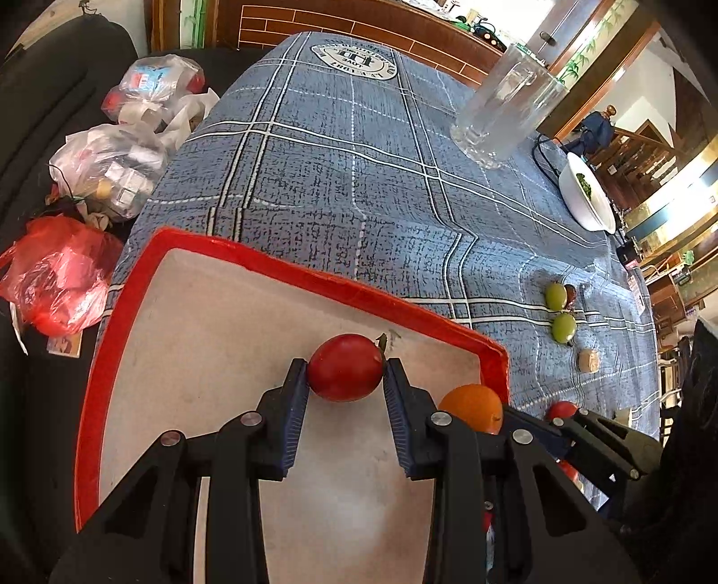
The red tomato @ (345, 369) less wide than 0.048m?

Yes.

what depth is the red tomato @ (345, 369) at

0.108m.

Any idea how far the orange @ (477, 404) is from the red tomato @ (345, 369)?

0.064m.

